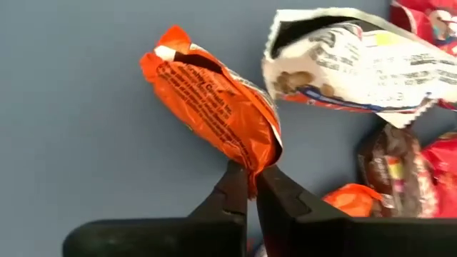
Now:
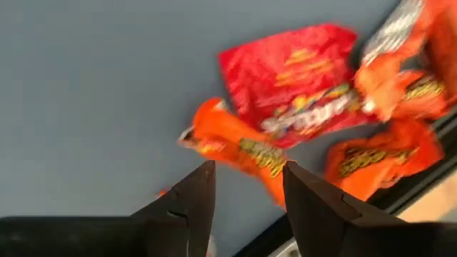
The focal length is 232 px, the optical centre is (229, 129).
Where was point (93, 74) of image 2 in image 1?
out of view
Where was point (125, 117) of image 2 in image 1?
out of view
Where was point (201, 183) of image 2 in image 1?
on the gripper
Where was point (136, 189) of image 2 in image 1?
out of view
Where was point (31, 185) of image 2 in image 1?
out of view
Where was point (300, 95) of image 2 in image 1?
out of view
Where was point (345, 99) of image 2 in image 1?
out of view
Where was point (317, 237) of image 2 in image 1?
on the gripper
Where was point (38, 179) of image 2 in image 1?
out of view
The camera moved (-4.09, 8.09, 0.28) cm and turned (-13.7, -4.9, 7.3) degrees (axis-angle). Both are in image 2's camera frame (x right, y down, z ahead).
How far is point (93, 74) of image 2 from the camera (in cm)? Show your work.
Same point in image 1: out of view, so can't triangulate
Depth by eye ≈ 10.5 cm
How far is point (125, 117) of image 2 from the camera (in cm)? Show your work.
Same point in image 1: out of view, so can't triangulate
Depth by eye ≈ 11.8 cm
